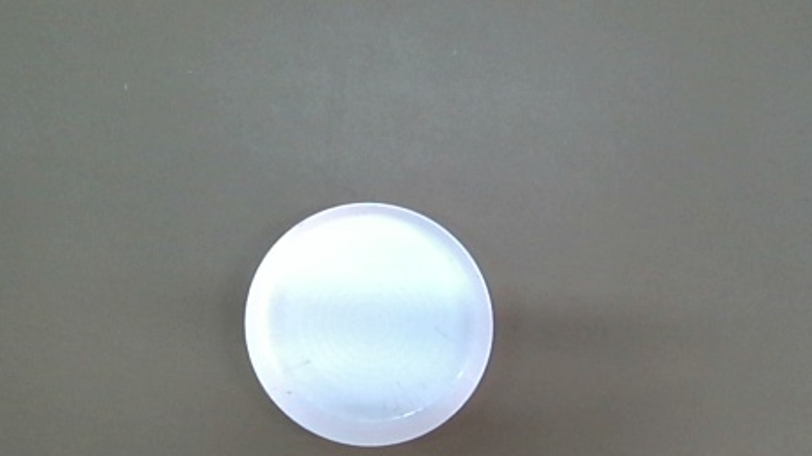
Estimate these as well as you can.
[INFO] width (the white plate at (367, 301)): 7.3 inches
[INFO] the white plate at (367, 301) z-depth: 20.7 inches
